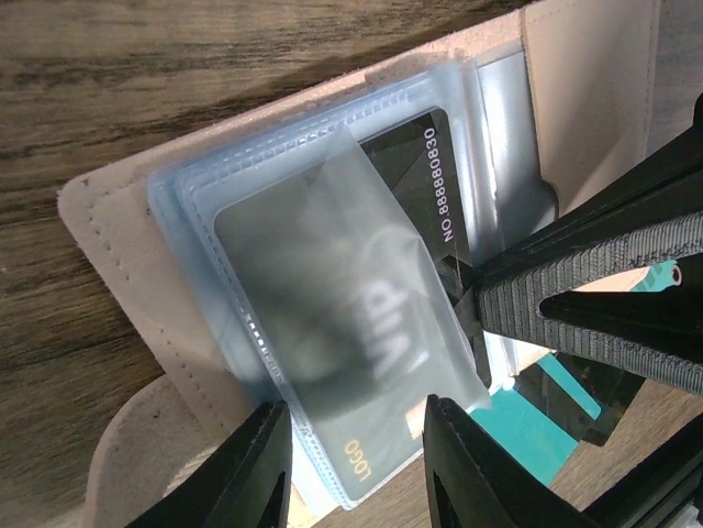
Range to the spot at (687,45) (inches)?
about 5.6 inches
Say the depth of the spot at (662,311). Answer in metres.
about 0.118 metres
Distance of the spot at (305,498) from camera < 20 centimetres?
yes
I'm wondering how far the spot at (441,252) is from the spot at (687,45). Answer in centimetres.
about 12.3 centimetres
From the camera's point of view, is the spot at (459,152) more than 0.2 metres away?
no
